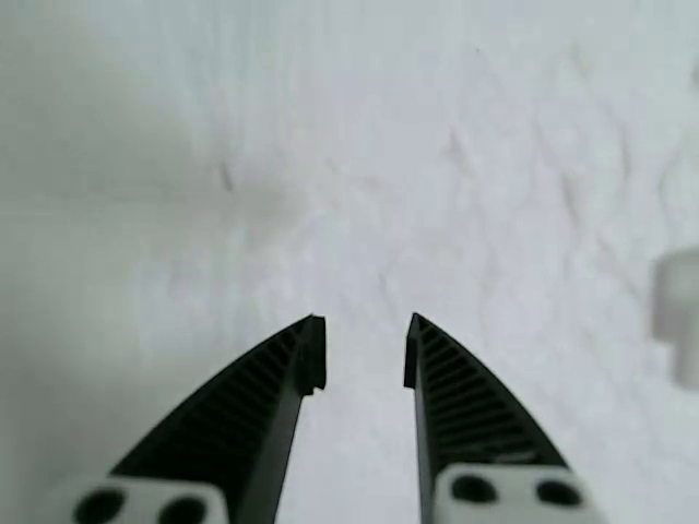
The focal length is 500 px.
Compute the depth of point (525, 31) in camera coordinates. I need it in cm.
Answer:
Its depth is about 14.7 centimetres.
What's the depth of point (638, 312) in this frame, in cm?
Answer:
Point (638, 312) sits about 17.3 centimetres away.
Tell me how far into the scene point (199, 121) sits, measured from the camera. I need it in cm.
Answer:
Approximately 15.8 centimetres.
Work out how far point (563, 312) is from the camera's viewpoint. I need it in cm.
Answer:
Looks like 17.4 centimetres.
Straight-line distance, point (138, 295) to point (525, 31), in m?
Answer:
Close to 0.152 metres.
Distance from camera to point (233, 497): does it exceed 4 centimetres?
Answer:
yes
